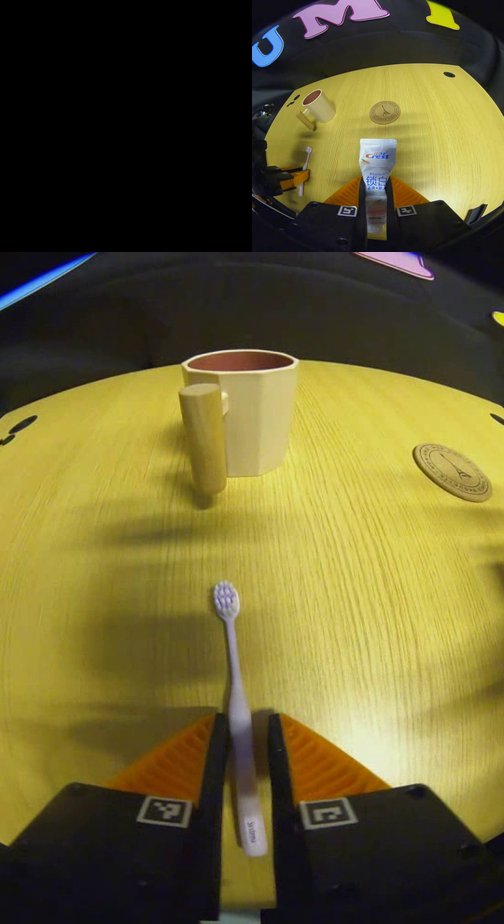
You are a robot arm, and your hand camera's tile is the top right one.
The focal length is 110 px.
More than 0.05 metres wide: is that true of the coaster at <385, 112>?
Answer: yes
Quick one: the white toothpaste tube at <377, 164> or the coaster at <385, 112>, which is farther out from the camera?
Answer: coaster
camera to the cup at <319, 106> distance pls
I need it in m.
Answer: 0.298
